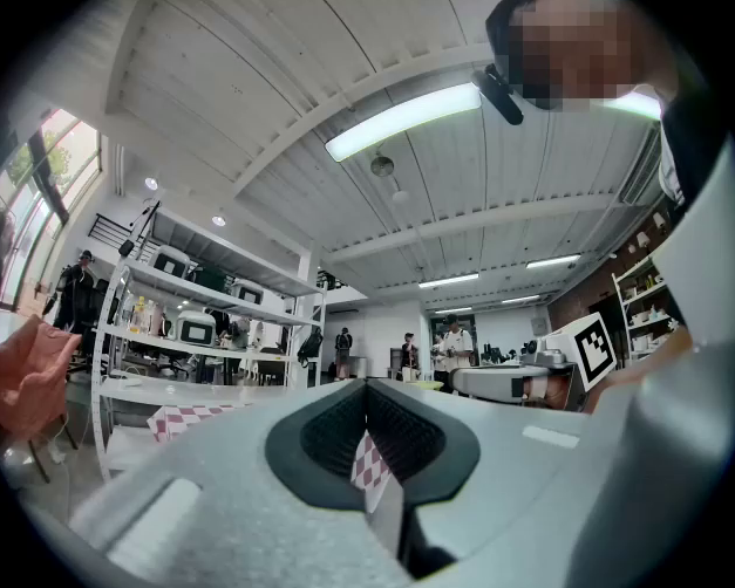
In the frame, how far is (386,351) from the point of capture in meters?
5.47

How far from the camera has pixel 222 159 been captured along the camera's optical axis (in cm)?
134.4

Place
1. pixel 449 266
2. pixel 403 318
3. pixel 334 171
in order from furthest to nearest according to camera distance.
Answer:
pixel 403 318 → pixel 449 266 → pixel 334 171

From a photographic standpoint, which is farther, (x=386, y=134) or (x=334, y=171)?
(x=334, y=171)

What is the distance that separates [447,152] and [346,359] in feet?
17.27

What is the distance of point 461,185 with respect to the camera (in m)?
1.82

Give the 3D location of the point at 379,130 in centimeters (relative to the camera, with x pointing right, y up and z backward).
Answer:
(9.2, 120.0, -101.9)

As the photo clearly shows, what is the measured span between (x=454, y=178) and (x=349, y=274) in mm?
2768

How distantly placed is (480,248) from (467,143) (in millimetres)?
2144

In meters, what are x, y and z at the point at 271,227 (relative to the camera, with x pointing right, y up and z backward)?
(-1.352, 0.938, -2.220)

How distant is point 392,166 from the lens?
1.30 meters

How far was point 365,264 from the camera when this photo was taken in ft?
12.18

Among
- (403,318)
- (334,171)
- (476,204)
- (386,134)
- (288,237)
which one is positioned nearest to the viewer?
(386,134)

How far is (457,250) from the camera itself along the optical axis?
3100 millimetres

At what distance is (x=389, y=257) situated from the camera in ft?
11.22

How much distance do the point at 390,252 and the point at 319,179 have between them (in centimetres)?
185.1

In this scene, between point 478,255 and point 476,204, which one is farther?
point 478,255

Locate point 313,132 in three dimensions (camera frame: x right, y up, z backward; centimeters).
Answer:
(-50.2, 153.3, -128.6)

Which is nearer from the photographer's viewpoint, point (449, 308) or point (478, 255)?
point (478, 255)

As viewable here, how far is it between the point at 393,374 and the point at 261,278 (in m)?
4.53

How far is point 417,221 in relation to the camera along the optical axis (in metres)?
2.50

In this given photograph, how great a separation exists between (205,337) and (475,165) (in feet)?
10.01

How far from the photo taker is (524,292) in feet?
15.69
